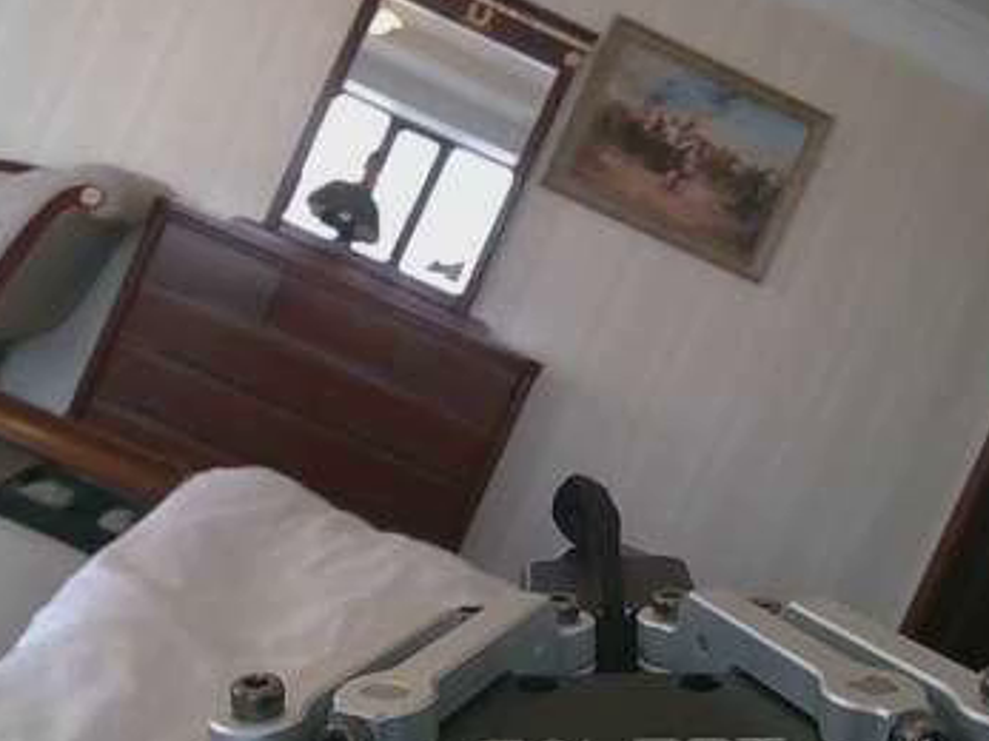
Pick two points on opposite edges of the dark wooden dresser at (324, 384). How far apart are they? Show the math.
Real span ≈ 113.4 cm
Edge pixels: (118, 300), (498, 455)
Span in pixels = √((498 − 118)² + (455 − 300)²) = 410 px
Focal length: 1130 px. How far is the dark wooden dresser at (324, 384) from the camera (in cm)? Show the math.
Depth = focal length × real span ÷ span in pixels = 1130 × 113.4 ÷ 410 = 312.5 cm
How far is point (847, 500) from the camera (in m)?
3.842
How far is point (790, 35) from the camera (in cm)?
373.1
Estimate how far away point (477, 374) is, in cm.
318.8
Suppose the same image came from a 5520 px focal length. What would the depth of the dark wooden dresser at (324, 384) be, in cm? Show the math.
Depth = focal length × real span ÷ span in pixels = 5520 × 113.4 ÷ 410 = 1526.8 cm
